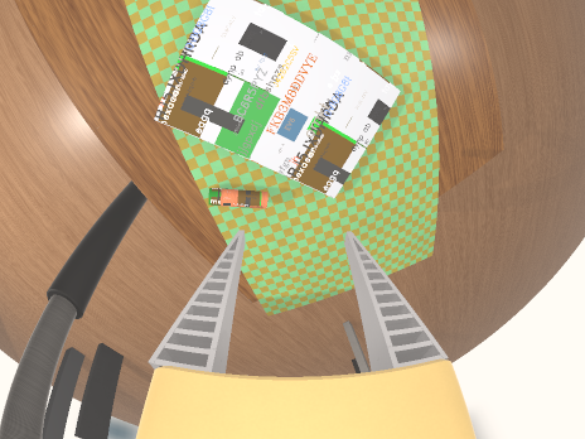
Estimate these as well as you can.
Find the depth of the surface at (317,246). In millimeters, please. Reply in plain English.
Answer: The surface at (317,246) has a depth from the camera of 374 mm.
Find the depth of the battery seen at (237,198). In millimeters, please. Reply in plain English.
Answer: The battery seen at (237,198) has a depth from the camera of 288 mm.
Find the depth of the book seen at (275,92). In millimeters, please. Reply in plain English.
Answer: The book seen at (275,92) has a depth from the camera of 238 mm.
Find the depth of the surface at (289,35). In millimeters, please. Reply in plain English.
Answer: The surface at (289,35) has a depth from the camera of 208 mm.
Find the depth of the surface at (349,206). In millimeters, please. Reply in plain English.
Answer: The surface at (349,206) has a depth from the camera of 347 mm.
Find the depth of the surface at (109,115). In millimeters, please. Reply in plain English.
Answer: The surface at (109,115) has a depth from the camera of 221 mm.
